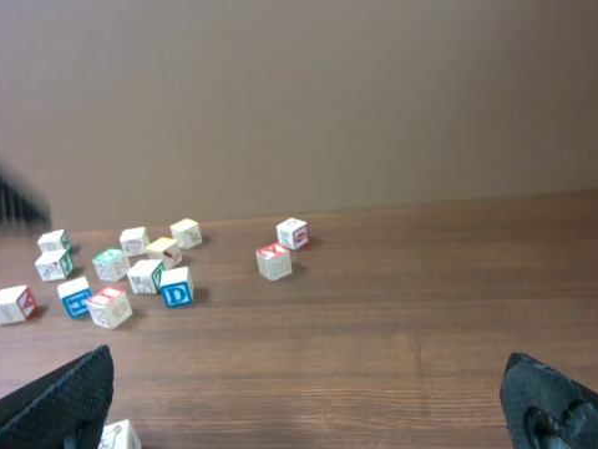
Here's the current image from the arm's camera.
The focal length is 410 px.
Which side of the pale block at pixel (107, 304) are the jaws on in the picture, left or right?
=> right
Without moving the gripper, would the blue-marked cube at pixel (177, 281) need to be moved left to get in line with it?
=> no
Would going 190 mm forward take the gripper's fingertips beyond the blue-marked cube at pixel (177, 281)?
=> no
